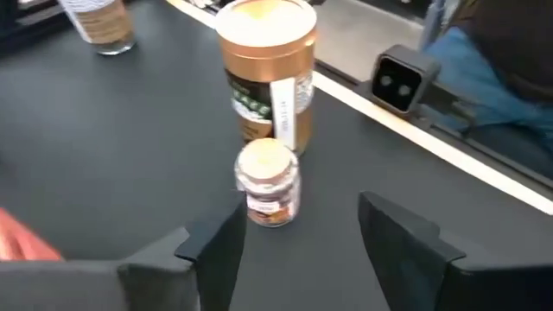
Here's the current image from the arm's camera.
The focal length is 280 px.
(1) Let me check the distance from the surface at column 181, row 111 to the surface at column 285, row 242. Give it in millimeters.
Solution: around 168 mm
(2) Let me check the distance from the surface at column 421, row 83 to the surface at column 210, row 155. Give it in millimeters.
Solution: around 185 mm
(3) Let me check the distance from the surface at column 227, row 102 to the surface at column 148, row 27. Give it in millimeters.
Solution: around 200 mm
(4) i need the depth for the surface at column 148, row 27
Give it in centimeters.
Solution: around 37.9 cm
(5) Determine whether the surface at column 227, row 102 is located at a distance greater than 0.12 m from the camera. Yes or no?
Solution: yes
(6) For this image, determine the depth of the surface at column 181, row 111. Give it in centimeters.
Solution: around 27.9 cm
